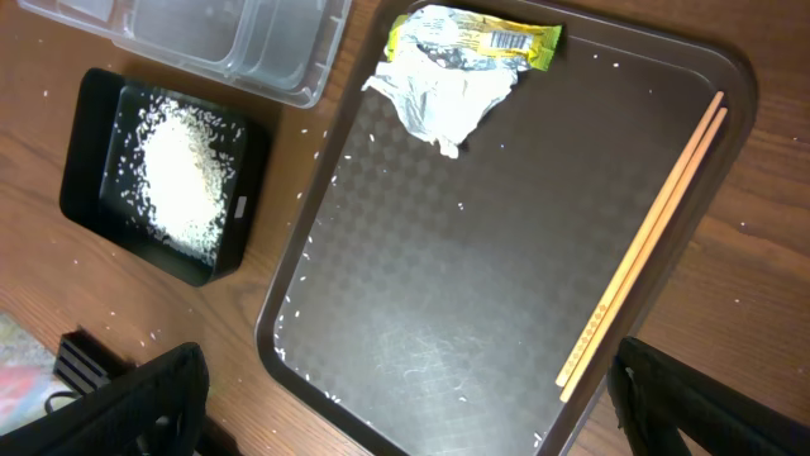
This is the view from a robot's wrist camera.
* **lateral correction for the brown serving tray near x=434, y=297:** 2.8 cm right.
* **the brown serving tray forward separation from the jaw tips along the approach axis:** 23.3 cm.
